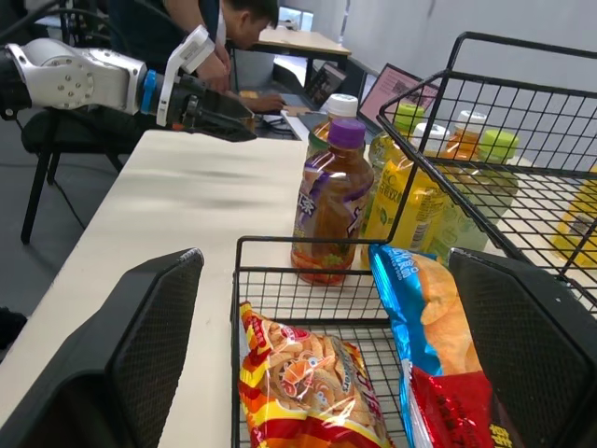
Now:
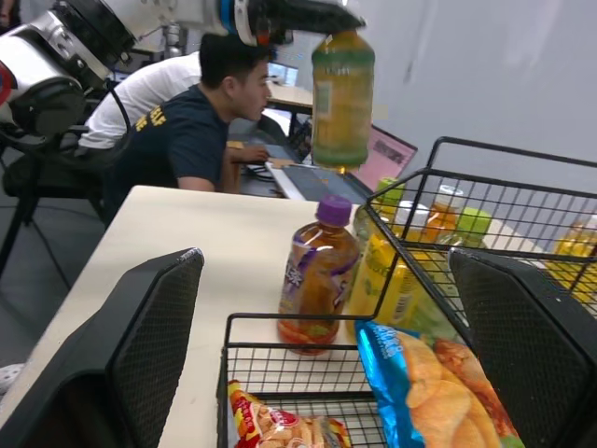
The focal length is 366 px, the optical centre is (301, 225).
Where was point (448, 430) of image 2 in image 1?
[462, 344]
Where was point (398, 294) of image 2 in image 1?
[416, 222]
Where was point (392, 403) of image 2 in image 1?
[405, 322]
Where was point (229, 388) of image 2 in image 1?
[241, 309]
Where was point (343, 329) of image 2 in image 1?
[358, 260]
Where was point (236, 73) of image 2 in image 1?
[245, 10]
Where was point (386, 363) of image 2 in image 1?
[401, 284]
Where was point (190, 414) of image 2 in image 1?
[205, 337]
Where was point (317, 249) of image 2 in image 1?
[330, 176]
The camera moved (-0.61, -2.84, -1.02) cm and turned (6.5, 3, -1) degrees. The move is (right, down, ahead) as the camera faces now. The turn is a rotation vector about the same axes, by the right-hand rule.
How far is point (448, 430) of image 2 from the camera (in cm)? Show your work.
In image 1: (462, 344)
Lens distortion: small
With the camera's turn undone = (462, 344) rotated by (-6.5, -3, 1) degrees = (444, 391)
Shift in y = 391 − 430 = -39 px
Pixels from centre = 391 − 225 = 166 px
Depth = (focal length × move down − pixels from centre × move ahead) ÷ shift = (366 × (-2.84) − 166 × (-1.02)) ÷ (-39) = (-1039.44 − (-169.32)) ÷ (-39) = -870.12 ÷ (-39) = 22.3 cm
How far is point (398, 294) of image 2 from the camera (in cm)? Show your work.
In image 1: (416, 222)
Lens distortion: small
With the camera's turn undone = (416, 222) rotated by (-6.5, -3, 1) degrees = (396, 265)
Shift in y = 265 − 294 = -29 px
Pixels from centre = 265 − 225 = 40 px
Depth = (focal length × move down − pixels from centre × move ahead) ÷ shift = (366 × (-2.84) − 40 × (-1.02)) ÷ (-29) = (-1039.44 − (-40.8)) ÷ (-29) = -998.64 ÷ (-29) = 34.4 cm
